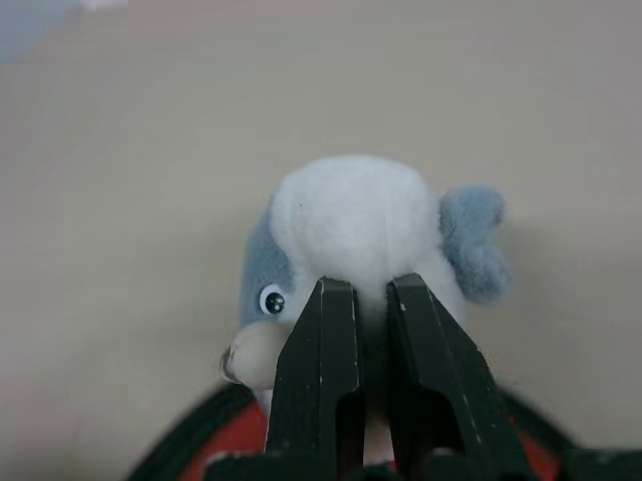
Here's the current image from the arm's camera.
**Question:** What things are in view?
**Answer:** A blue-grey and white plush toy, black gripper jaws and a plain pale surface are in view.

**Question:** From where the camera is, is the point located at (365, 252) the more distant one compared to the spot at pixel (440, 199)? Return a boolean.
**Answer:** false

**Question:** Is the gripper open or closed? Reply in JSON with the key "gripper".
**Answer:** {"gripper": "closed"}

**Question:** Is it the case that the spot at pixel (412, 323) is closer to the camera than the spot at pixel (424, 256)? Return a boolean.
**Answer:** true

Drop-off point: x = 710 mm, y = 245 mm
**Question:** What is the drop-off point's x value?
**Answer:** The drop-off point's x value is 710 mm.

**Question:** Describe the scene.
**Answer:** A blue-grey and white plush animal toy is seen close up at the black jaws of a gripper, on or above a plain pale surface. One of its eyes is visible on the left, and a blue-grey part sticks out on the right. Some red and black shows at the bottom edge of the photo.

